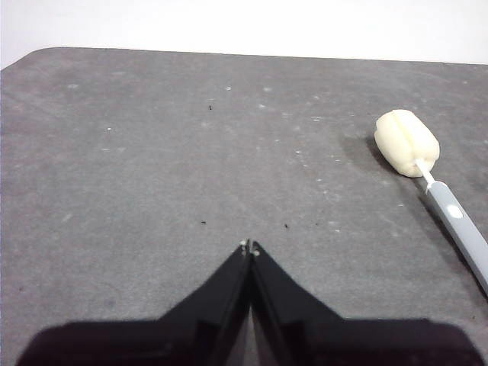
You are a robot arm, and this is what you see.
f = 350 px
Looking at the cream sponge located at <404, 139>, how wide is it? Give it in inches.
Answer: Probably around 2 in.
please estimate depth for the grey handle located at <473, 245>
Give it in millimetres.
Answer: Somewhere near 273 mm.
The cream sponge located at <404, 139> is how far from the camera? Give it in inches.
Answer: Roughly 14 in from the viewpoint.
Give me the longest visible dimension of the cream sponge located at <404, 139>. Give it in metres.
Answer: Roughly 0.08 m.
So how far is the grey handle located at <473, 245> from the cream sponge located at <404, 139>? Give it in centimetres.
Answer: Around 13 cm.
